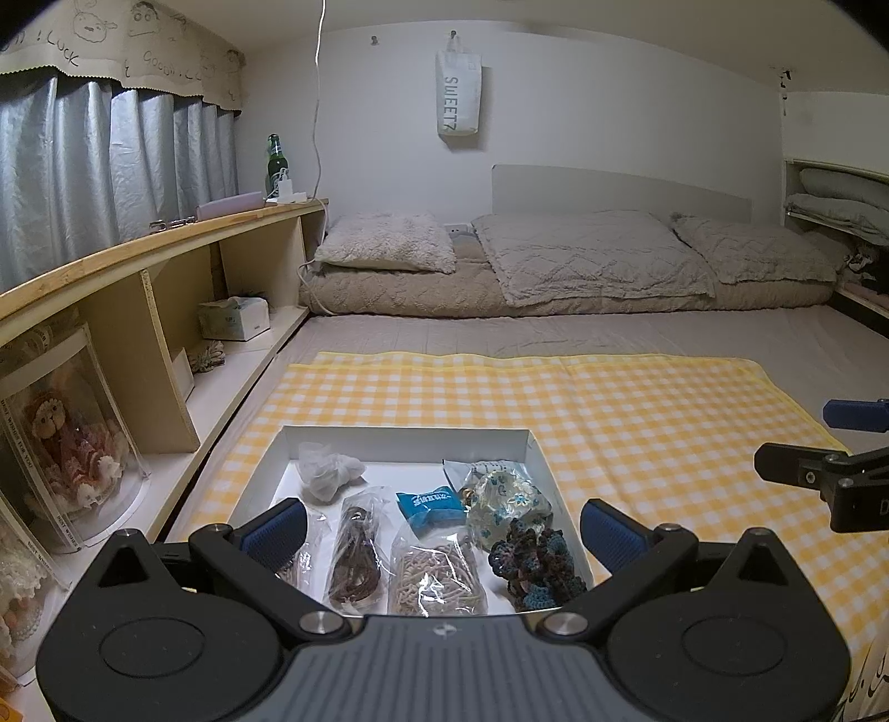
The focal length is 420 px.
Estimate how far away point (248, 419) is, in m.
0.60
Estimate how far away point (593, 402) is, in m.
0.66
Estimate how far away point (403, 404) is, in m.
0.66
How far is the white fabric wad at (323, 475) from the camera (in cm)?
47.8
